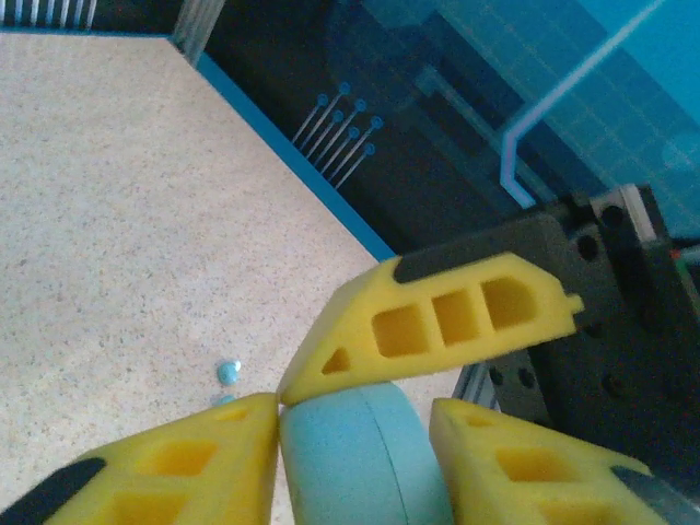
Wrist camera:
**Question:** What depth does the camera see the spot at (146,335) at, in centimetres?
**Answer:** 38.5 cm

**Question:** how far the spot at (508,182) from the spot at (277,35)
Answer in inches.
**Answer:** 16.7 in

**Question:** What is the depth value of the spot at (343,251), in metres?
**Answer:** 0.634 m

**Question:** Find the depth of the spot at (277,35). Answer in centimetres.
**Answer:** 67.2 cm

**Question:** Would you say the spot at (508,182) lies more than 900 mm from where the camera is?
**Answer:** No

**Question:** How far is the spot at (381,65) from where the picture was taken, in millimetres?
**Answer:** 618 mm

